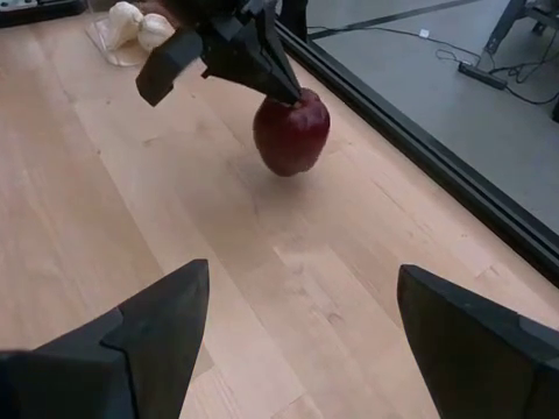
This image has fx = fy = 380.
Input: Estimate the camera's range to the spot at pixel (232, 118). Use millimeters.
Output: That's 452 mm.
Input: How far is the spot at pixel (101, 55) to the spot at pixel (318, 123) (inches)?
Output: It's about 13.4 in.
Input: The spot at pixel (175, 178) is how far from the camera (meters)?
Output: Close to 0.383 m.
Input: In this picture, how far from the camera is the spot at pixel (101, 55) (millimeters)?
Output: The depth is 504 mm.
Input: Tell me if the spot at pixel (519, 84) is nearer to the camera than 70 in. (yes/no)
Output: no
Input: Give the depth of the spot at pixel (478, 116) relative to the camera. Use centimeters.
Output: Somewhere near 198.4 cm.
